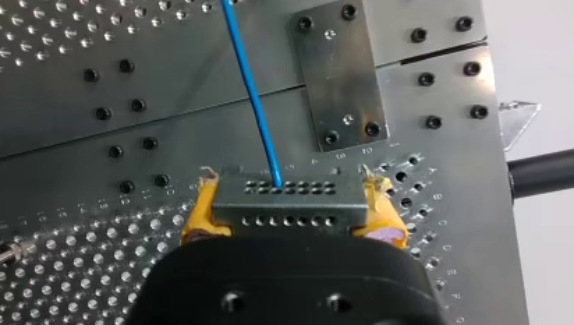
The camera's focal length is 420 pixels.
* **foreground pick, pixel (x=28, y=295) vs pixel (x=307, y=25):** pixel (x=307, y=25)
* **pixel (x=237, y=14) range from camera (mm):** 332
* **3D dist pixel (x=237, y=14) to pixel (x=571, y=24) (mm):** 255
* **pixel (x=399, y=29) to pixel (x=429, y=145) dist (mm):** 90
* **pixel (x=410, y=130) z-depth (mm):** 324
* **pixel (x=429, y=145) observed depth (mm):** 324
